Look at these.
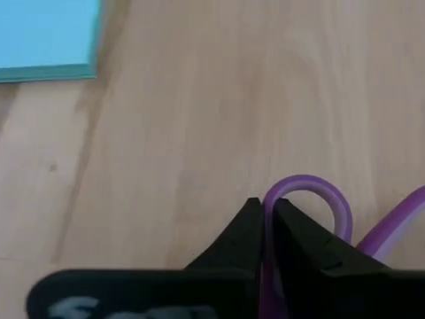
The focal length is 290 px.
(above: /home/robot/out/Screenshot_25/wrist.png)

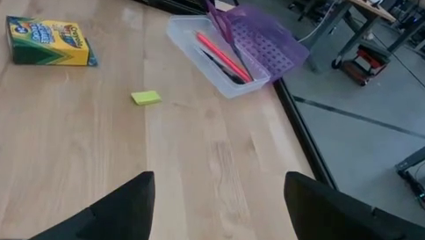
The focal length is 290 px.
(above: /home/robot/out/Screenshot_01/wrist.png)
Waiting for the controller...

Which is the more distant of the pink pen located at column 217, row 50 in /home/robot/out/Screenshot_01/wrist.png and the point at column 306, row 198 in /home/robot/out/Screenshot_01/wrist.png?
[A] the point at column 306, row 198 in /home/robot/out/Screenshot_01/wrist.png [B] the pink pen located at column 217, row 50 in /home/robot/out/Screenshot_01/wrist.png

B

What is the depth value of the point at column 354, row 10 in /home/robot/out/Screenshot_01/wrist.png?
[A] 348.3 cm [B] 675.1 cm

A

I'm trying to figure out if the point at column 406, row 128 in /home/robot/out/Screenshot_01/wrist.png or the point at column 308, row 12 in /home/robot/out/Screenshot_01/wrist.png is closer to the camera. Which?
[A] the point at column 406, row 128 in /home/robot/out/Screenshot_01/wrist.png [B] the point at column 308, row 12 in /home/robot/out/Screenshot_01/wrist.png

A

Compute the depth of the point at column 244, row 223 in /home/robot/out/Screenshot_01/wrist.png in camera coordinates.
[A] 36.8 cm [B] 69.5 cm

A

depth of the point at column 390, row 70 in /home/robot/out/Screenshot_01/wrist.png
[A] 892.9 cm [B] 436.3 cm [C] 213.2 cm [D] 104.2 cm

B

